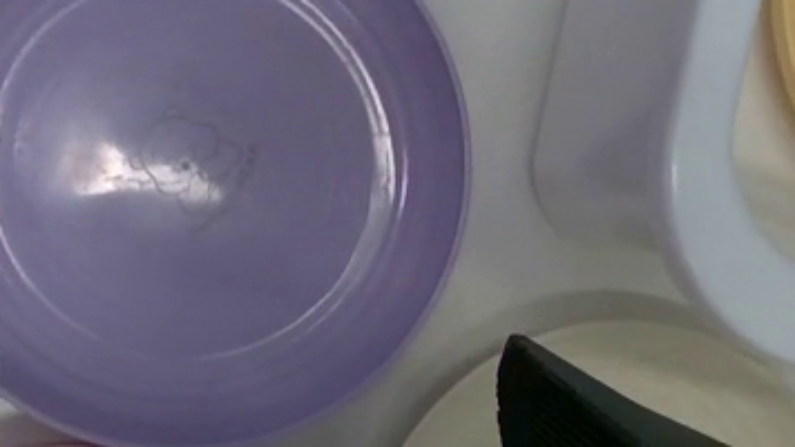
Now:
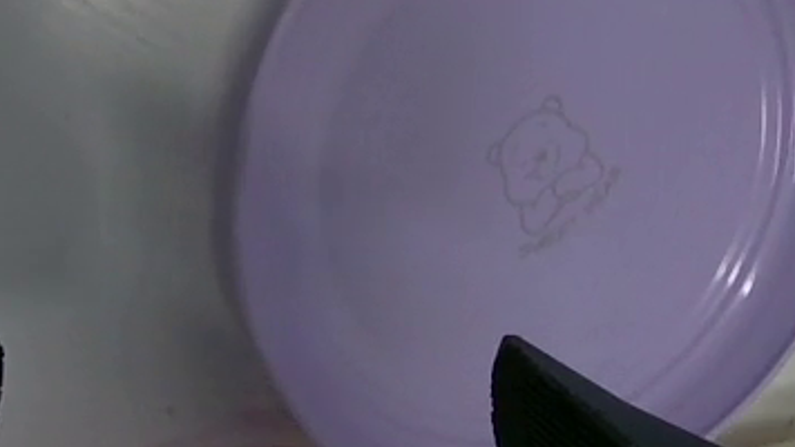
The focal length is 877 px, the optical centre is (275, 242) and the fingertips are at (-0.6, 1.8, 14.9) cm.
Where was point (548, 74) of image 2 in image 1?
[161, 92]
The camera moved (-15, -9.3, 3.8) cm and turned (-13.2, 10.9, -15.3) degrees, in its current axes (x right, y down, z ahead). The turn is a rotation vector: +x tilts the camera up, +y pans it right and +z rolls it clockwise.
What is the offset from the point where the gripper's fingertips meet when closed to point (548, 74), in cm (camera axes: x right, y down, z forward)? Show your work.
Same point in image 1: (161, 92)
Lens distortion: small
Corrected for the turn = (161, 92) rotated by (13.2, -10.9, 15.3) degrees = (50, -191)
Parallax in x = 50 - 548 = -498 px
Pixels from centre = 50 - 275 = -225 px
Depth = (focal length × move right - pixels from centre × move ahead) / parallax = (877 × (-15) - (-225) × 3.8) / (-498) = (-13155 - (-855)) / (-498) = -12300 / (-498) = 24.7 cm
Right of the camera = (x - centre x) × depth / focal length = (548 - 275) × 24.7 / 877 = 7.7 cm
Down from the camera = (y - centre y) × depth / focal length = (74 - 242) × 24.7 / 877 = -4.7 cm
From the fingertips = (right, down, depth) - fingertips = (7.7, -4.7, 24.7) - (-0.6, 1.8, 14.9) = (8.3, -6.5, 9.8) cm
If I closed now, would that point be between the fingertips? no
